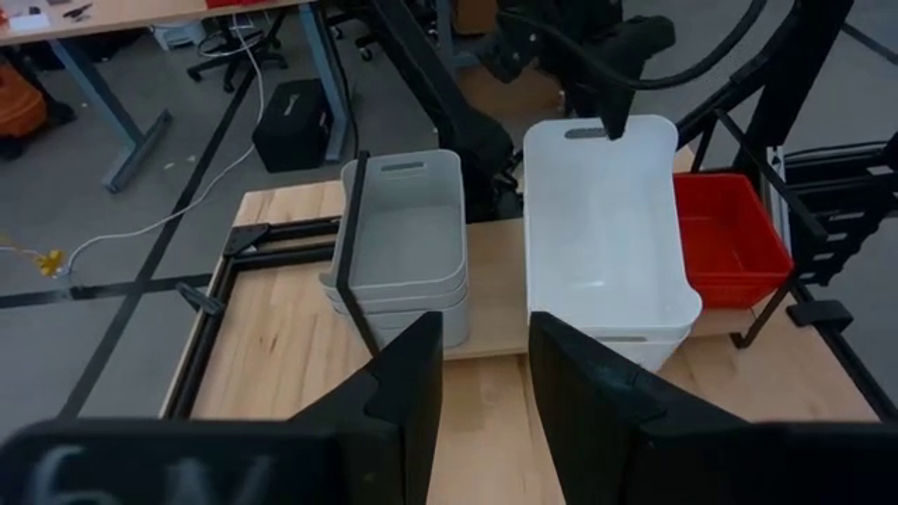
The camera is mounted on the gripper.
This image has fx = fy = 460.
Compute the lateral displacement of the white basket seen at (604, 211) from the center of the fingertips. A rough figure will do.
Answer:
Right: 139 mm.
